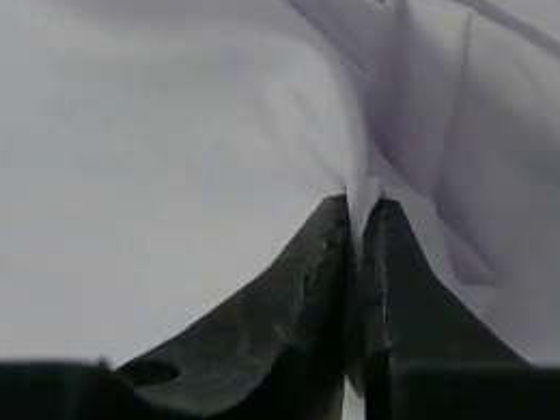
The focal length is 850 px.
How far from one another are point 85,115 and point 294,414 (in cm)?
13.1

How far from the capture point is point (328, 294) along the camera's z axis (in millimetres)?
103

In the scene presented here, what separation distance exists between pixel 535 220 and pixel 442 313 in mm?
81

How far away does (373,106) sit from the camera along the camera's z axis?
17.0 centimetres

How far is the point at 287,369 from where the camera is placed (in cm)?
7.9

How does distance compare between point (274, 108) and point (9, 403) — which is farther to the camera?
point (274, 108)

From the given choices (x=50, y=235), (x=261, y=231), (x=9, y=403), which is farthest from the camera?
(x=50, y=235)

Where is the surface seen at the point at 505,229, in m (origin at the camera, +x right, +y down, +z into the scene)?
(0.046, 0.004, 0.171)

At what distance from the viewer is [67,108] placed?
0.626ft

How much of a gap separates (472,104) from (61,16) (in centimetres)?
8.4

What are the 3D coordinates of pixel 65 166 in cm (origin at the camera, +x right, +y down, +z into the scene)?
(-4.9, -1.0, 20.3)

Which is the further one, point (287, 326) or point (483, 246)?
point (483, 246)

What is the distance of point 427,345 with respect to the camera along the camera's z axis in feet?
0.28

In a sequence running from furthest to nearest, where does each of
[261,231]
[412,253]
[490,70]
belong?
[261,231]
[490,70]
[412,253]

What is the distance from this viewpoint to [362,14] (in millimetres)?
164

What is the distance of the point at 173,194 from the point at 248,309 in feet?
0.31

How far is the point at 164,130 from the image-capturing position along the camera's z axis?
181mm

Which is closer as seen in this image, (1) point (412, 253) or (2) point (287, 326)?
(2) point (287, 326)

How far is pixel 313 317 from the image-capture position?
94 mm

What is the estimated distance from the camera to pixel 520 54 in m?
0.15

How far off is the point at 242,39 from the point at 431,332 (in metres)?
0.09

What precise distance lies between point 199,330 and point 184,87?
89mm

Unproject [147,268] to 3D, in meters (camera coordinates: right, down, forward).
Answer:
(-0.030, 0.013, 0.203)
